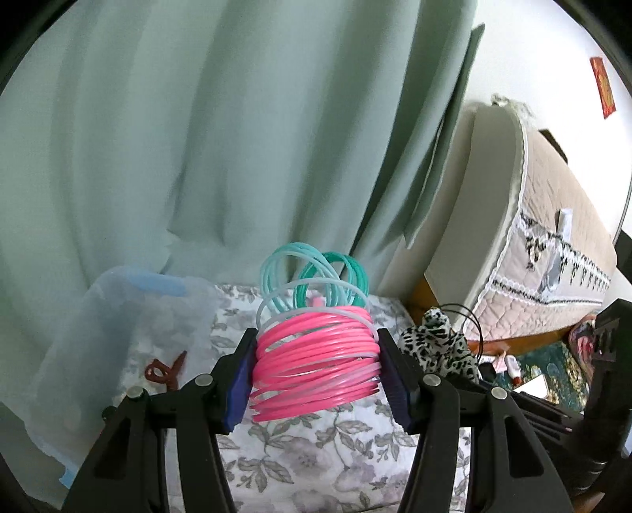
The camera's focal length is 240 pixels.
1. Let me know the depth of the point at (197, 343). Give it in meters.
Roughly 0.406 m.
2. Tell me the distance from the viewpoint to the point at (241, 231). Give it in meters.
Estimated at 0.451 m.
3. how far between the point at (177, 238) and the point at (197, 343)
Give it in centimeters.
Just about 23.7 cm.
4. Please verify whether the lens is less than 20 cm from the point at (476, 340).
No
